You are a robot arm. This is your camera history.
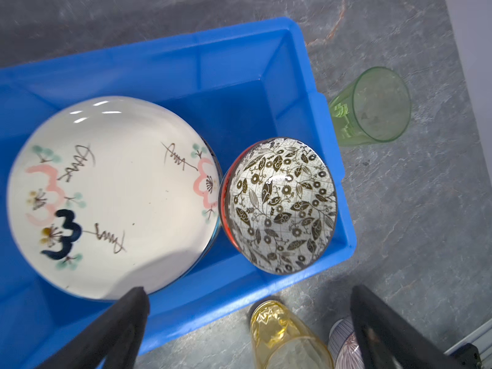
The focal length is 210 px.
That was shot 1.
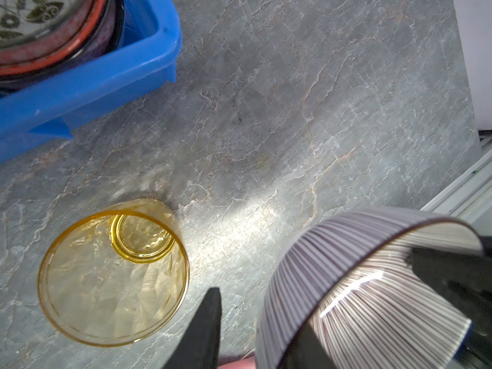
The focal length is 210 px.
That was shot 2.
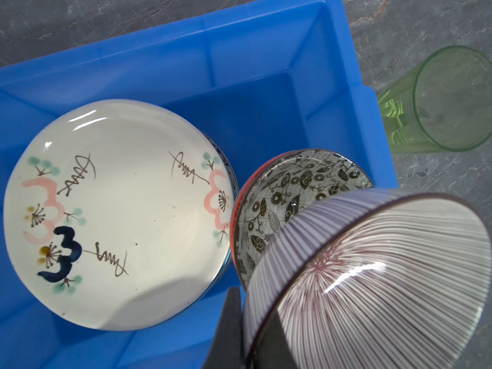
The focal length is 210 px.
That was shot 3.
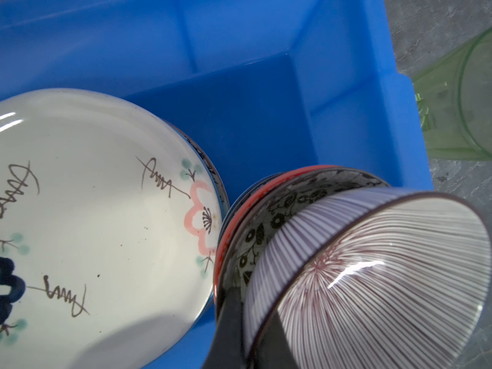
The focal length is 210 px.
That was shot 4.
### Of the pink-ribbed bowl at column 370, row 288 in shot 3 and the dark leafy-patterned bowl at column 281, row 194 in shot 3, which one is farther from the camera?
The dark leafy-patterned bowl

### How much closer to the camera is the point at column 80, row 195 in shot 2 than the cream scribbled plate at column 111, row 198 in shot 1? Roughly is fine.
3 cm

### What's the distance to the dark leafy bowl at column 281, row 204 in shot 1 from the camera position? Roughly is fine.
24 cm

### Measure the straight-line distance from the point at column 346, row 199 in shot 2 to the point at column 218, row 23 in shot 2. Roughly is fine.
25 cm

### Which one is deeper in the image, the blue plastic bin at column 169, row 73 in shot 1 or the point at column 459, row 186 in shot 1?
The point at column 459, row 186 in shot 1

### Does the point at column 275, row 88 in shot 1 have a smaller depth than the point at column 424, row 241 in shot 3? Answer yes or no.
No

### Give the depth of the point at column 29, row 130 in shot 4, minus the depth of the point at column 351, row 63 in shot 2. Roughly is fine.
-12 cm

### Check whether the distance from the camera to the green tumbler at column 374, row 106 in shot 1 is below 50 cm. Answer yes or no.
Yes

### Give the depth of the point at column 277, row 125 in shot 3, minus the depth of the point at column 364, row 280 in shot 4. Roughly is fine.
12 cm

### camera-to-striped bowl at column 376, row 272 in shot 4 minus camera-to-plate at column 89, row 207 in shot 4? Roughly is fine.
-3 cm

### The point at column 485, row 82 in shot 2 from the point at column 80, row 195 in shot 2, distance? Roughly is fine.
55 cm

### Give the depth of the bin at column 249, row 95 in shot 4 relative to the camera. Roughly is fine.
20 cm

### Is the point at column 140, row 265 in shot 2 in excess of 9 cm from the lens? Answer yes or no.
Yes

